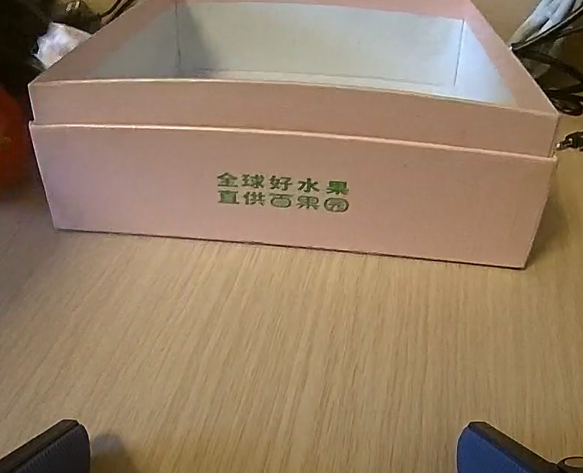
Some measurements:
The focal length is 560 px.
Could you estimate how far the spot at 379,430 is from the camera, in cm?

16.6 cm

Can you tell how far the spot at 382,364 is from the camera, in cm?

18.7 cm

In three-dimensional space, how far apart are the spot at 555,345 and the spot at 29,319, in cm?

19.8 cm

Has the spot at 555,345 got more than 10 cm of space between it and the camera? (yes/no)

yes

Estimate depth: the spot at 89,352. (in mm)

187 mm

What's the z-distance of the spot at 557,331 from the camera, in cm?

20.0 cm

